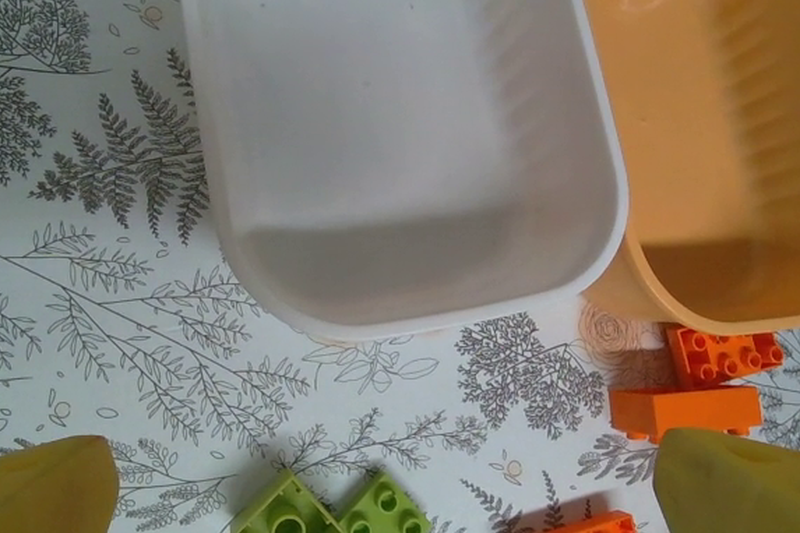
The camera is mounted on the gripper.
<question>From the gripper's fingertips, which is farther away: the lime green brick at (284,529) or the white container at (412,141)? Return JSON.</question>
<answer>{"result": "white container"}</answer>
<question>Based on the photo, which is farther from the gripper's fingertips: the orange brick at (644,413) or the orange tub at (702,6)? Return JSON.</question>
<answer>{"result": "orange tub"}</answer>
